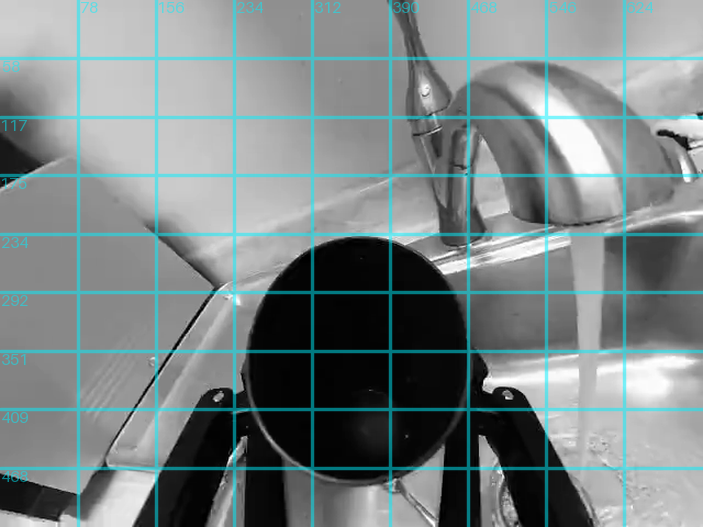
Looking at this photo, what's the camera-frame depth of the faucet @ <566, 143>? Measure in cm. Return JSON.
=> {"value_cm": 9.3}
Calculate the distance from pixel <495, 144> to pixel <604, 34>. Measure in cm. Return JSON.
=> {"value_cm": 35.0}
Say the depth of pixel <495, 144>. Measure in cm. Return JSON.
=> {"value_cm": 11.7}
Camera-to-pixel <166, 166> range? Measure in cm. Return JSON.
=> {"value_cm": 43.9}
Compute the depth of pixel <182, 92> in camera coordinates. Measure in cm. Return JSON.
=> {"value_cm": 36.1}
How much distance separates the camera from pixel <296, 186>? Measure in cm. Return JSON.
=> {"value_cm": 44.3}
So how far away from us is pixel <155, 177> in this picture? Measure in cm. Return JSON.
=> {"value_cm": 45.4}
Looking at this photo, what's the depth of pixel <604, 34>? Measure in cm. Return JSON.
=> {"value_cm": 28.3}
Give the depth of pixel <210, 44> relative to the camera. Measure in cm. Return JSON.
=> {"value_cm": 32.1}
